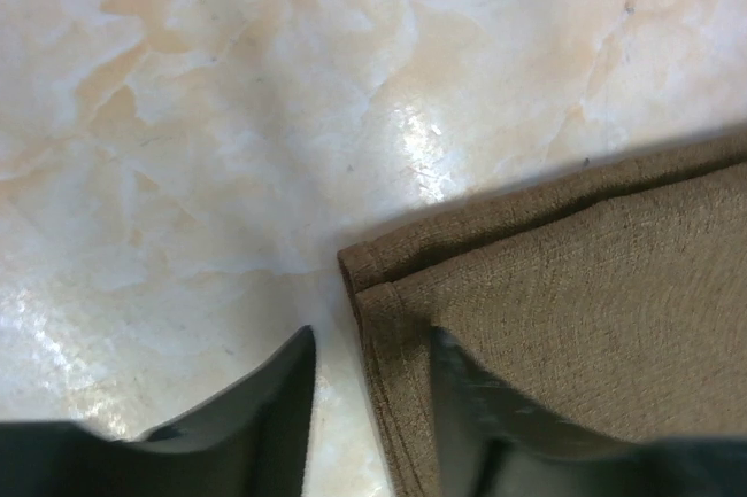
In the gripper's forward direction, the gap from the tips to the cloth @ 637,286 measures 3 cm.
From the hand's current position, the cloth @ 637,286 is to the right.
